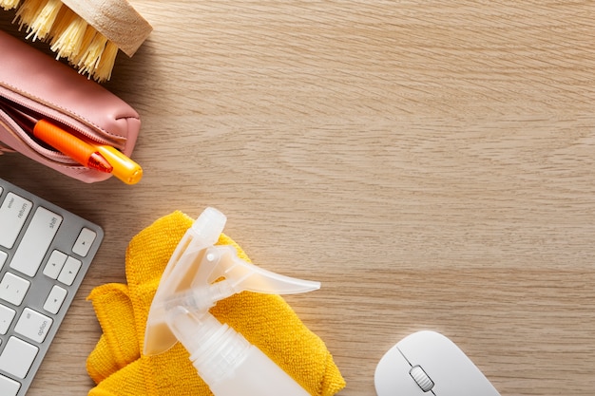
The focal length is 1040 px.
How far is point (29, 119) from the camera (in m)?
0.543
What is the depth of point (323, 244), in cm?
58.1
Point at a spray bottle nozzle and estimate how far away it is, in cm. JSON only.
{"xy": [206, 280], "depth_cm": 55.3}
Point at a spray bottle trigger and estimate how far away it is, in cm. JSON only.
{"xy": [245, 274], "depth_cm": 55.4}
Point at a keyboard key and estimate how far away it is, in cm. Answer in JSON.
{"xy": [36, 241], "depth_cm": 57.4}
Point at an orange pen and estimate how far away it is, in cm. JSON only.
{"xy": [70, 146], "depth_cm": 53.4}
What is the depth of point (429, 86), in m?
0.571
